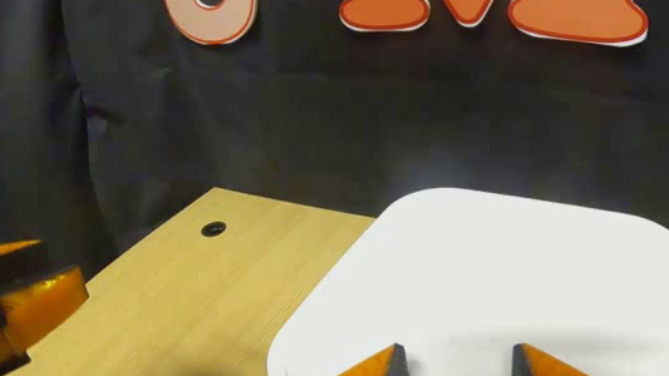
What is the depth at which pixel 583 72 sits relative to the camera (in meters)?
0.34

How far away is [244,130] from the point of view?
2.381 feet

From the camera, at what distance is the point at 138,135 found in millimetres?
778

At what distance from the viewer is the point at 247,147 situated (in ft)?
2.49

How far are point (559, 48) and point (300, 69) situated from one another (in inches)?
13.70

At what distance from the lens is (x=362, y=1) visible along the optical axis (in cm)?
42.1

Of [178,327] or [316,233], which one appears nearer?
[178,327]

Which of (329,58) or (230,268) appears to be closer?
(329,58)

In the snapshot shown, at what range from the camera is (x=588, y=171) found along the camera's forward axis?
426 millimetres

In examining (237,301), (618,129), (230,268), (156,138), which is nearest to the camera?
(618,129)

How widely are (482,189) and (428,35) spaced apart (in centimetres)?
25.6

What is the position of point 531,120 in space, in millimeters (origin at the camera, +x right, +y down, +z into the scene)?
(225, -90, 420)

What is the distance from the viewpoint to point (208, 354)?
497mm

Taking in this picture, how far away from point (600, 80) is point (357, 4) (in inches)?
11.56

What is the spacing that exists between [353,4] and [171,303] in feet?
1.84

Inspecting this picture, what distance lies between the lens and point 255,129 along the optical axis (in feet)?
2.31

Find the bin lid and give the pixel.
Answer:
(526, 285)

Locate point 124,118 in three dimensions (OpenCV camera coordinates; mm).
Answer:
(-456, -157, 755)
